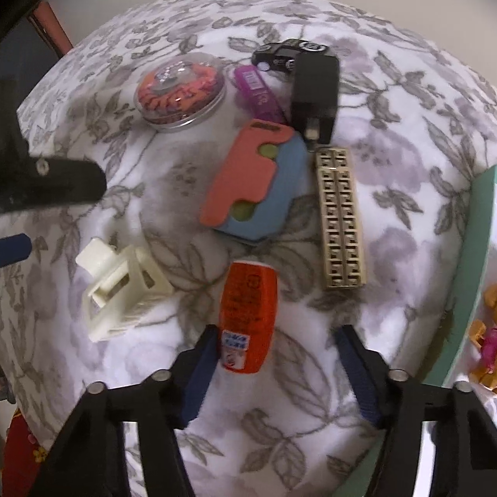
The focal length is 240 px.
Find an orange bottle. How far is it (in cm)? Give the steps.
Pixel: (247, 319)
Edges: (219, 314), (275, 321)
Size in the image = √((275 − 219)² + (321 − 314)²) = 56 px
Actual size ≈ 2.6 cm
Depth = focal length × actual size ÷ size in the image = 240 × 2.6 ÷ 56 = 11.1 cm
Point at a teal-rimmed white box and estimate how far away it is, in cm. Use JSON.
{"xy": [479, 234], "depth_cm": 10.7}
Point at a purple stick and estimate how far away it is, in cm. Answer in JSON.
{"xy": [257, 90], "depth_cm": 13.5}
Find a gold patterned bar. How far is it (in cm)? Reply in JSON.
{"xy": [340, 218], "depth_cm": 11.7}
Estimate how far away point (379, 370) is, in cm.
7.7
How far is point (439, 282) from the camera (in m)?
0.12
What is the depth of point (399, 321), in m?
0.12
